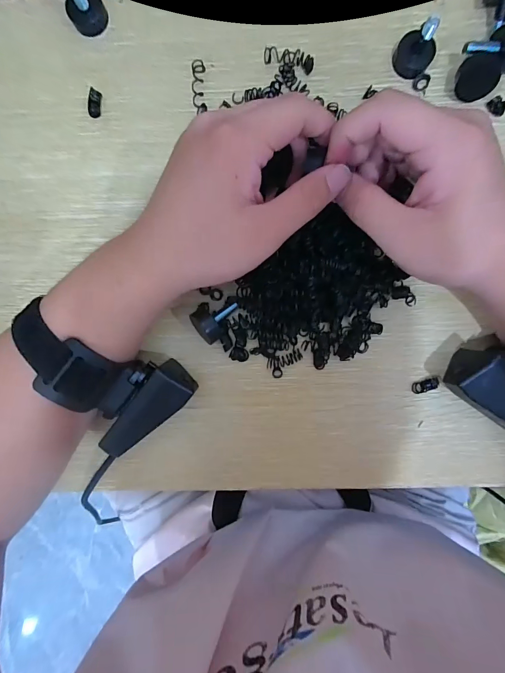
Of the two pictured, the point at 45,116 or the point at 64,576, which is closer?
the point at 45,116

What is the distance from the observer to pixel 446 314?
0.248 m

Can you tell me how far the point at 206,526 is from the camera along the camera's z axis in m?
0.357

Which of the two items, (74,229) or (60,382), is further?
(74,229)

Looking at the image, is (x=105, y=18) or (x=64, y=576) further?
(x=64, y=576)

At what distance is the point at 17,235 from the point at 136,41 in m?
0.160

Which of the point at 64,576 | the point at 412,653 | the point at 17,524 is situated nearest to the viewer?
the point at 412,653

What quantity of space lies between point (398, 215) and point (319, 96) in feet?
0.392

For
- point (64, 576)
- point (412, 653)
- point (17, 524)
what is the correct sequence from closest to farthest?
1. point (412, 653)
2. point (17, 524)
3. point (64, 576)

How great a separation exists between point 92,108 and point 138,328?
0.165m

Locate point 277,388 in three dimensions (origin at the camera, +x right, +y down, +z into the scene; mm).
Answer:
(18, 39, 252)

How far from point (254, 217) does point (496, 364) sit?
0.168 metres

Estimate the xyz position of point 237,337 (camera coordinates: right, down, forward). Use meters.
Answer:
(-0.011, 0.001, 0.247)

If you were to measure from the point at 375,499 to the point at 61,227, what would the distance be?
38.0 centimetres

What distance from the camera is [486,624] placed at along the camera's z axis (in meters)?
0.190

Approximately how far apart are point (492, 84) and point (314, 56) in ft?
0.386

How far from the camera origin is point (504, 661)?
174 millimetres

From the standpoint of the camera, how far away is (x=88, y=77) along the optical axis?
24.1 centimetres

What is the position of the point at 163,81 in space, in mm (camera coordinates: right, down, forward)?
(-62, -178, 239)

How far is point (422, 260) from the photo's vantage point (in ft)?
0.623

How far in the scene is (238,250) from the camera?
188mm

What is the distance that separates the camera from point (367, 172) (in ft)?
0.703

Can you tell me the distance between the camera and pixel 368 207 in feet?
0.615
